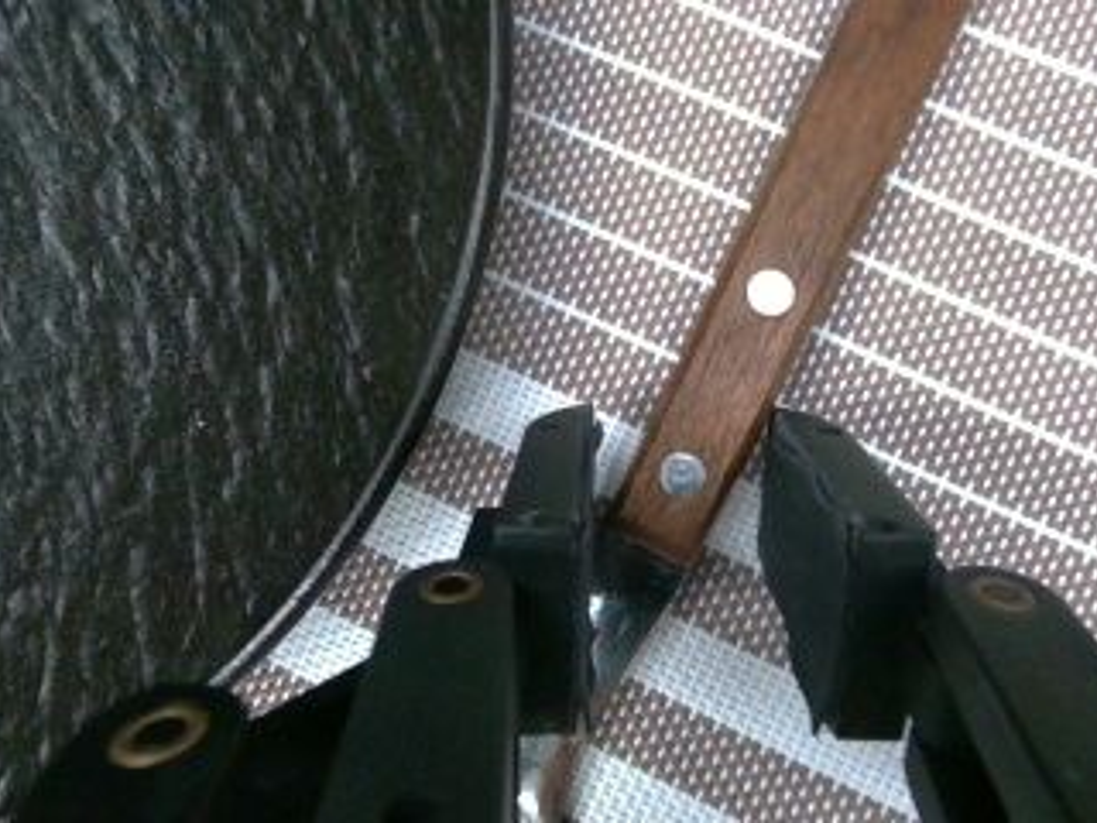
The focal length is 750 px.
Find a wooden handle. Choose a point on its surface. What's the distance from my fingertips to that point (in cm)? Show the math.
Where the fingertips would meet: pixel (663, 468), depth: about 11.2 cm
Wooden handle: pixel (800, 231), depth: about 10.5 cm
Ahead = object depth - fingertip depth = 10.5 - 11.2 = -0.7 cm
Right of the fingertips: about 1.9 cm
Down from the fingertips: about -3.4 cm
Distance = sqrt(ahead^2 + right^2 + down^2) = sqrt((-0.7)^2 + 1.9^2 + (-3.4)^2) = 4.0 cm
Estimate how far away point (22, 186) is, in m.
0.114
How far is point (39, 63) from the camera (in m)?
0.114
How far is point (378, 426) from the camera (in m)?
0.098
